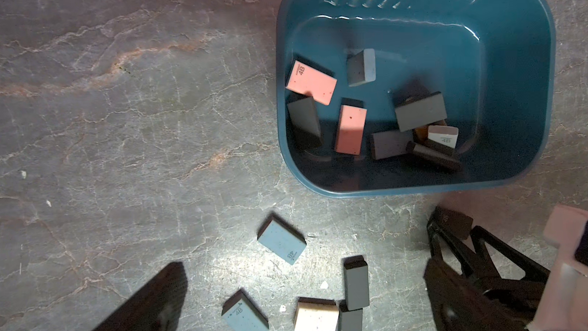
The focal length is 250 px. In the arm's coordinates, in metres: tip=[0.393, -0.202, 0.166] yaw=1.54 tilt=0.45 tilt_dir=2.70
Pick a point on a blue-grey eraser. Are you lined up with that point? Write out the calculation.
Blue-grey eraser: pixel (279, 237)
Going straight down, the gripper lands at: (275, 178)
Gap right in the picture ≈ 0.003 m
Gap up in the picture ≈ -0.053 m
Picture right, in the arm's axes = (cos(yaw), sin(yaw)) = (cos(1.54), sin(1.54)) = (0.031, 1.000)
Picture up, in the arm's axes = (-sin(yaw), cos(yaw)) = (-1.000, 0.031)
Move = gap right * picture right + gap up * picture up = 0.003 * (0.031, 1.000) + (-0.053) * (-1.000, 0.031) = (0.053, 0.001) m
New position = tip + move = (0.393, -0.202) + (0.053, 0.001) = (0.446, -0.201) m
Length of the move = sqrt(0.053^2 + 0.001^2) = 0.053 m
Lined up (within 0.02 m)? 0.053 >= 0.02, so no
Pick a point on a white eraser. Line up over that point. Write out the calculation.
White eraser: pixel (316, 316)
Going straight down, the gripper lands at: (275, 178)
Gap right in the picture ≈ 0.040 m
Gap up in the picture ≈ -0.136 m
Picture right, in the arm's axes = (cos(yaw), sin(yaw)) = (cos(1.54), sin(1.54)) = (0.031, 1.000)
Picture up, in the arm's axes = (-sin(yaw), cos(yaw)) = (-1.000, 0.031)
Move = gap right * picture right + gap up * picture up = 0.040 * (0.031, 1.000) + (-0.136) * (-1.000, 0.031) = (0.137, 0.036) m
New position = tip + move = (0.393, -0.202) + (0.137, 0.036) = (0.530, -0.166) m
Length of the move = sqrt(0.137^2 + 0.036^2) = 0.142 m
Lined up already (within 0.02 m)? 0.142 >= 0.02, so no
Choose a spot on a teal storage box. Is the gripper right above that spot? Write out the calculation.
Teal storage box: pixel (459, 31)
Going straight down, the gripper lands at: (275, 178)
Gap right in the picture ≈ 0.196 m
Gap up in the picture ≈ 0.143 m
Picture right, in the arm's axes = (cos(yaw), sin(yaw)) = (cos(1.54), sin(1.54)) = (0.031, 1.000)
Picture up, in the arm's axes = (-sin(yaw), cos(yaw)) = (-1.000, 0.031)
Move = gap right * picture right + gap up * picture up = 0.196 * (0.031, 1.000) + 0.143 * (-1.000, 0.031) = (-0.137, 0.200) m
New position = tip + move = (0.393, -0.202) + (-0.137, 0.200) = (0.256, -0.002) m
Length of the move = sqrt((-0.137)^2 + 0.200^2) = 0.242 m
Lined up (within 0.02 m)? 0.242 >= 0.02, so no
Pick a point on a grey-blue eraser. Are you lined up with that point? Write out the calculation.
Grey-blue eraser: pixel (362, 63)
Going straight down, the gripper lands at: (275, 178)
Gap right in the picture ≈ 0.070 m
Gap up in the picture ≈ 0.099 m
Picture right, in the arm's axes = (cos(yaw), sin(yaw)) = (cos(1.54), sin(1.54)) = (0.031, 1.000)
Picture up, in the arm's axes = (-sin(yaw), cos(yaw)) = (-1.000, 0.031)
Move = gap right * picture right + gap up * picture up = 0.070 * (0.031, 1.000) + 0.099 * (-1.000, 0.031) = (-0.097, 0.073) m
New position = tip + move = (0.393, -0.202) + (-0.097, 0.073) = (0.296, -0.129) m
Length of the move = sqrt((-0.097)^2 + 0.073^2) = 0.121 m
Lined up (within 0.02 m)? 0.121 >= 0.02, so no
